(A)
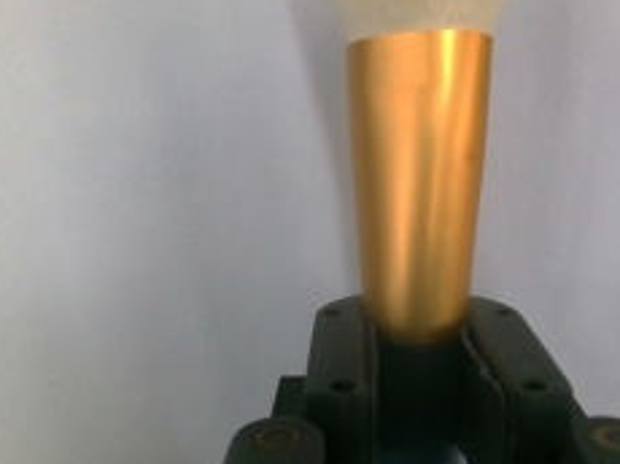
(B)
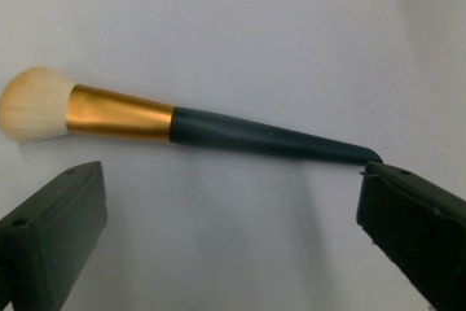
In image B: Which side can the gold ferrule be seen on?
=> left
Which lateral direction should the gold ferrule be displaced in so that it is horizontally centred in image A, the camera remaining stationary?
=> left
